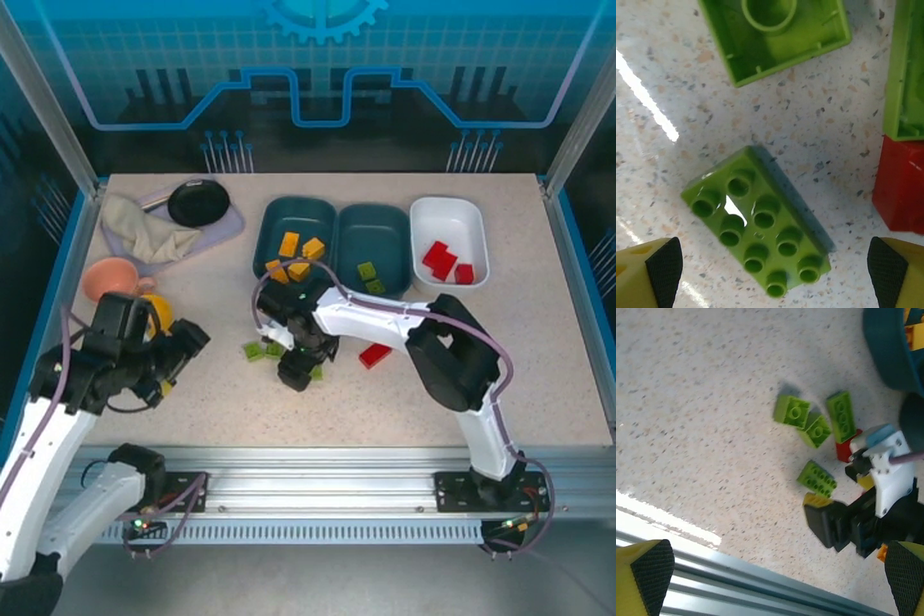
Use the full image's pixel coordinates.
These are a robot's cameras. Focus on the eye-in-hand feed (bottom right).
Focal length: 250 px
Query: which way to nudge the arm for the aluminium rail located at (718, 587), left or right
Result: For the aluminium rail located at (718, 587), it's left.
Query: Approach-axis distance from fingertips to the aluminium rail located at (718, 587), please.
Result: Roughly 14.3 centimetres.
